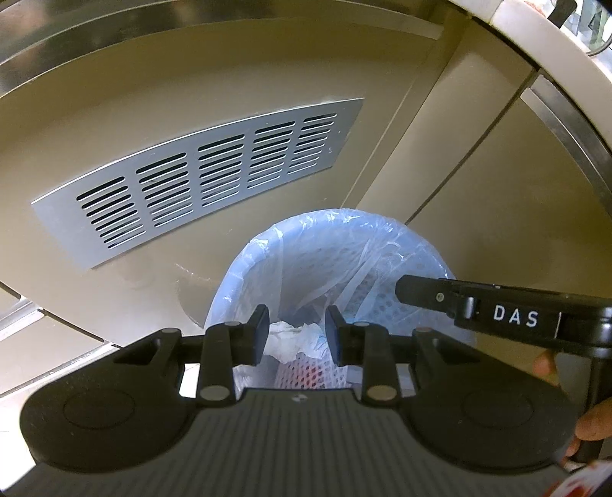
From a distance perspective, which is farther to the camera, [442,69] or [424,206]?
[424,206]

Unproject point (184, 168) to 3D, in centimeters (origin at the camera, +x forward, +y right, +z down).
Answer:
(15.6, -6.6, -4.5)

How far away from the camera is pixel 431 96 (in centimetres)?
23.8

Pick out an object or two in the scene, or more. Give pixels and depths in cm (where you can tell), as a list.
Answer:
- grey slotted vent grille (199, 184): 17.5 cm
- crumpled white tissue (295, 338)
- white mesh trash bin (337, 218)

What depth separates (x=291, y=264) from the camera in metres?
0.286

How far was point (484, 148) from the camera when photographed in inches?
8.58

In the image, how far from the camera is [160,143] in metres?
0.130

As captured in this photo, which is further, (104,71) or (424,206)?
(424,206)

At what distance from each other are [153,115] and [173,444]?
12.9cm

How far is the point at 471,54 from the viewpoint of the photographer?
17.8 centimetres

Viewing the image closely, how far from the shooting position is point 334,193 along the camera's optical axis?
0.325 metres

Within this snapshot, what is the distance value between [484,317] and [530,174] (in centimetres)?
17.4

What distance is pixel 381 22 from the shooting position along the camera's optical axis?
0.128 m

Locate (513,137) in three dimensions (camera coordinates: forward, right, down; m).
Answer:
(0.187, 0.190, -0.094)

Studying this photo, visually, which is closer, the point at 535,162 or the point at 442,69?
the point at 535,162

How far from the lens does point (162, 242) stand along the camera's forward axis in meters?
0.206

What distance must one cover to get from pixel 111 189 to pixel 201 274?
6.69 inches

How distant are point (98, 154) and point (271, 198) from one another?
0.529 ft
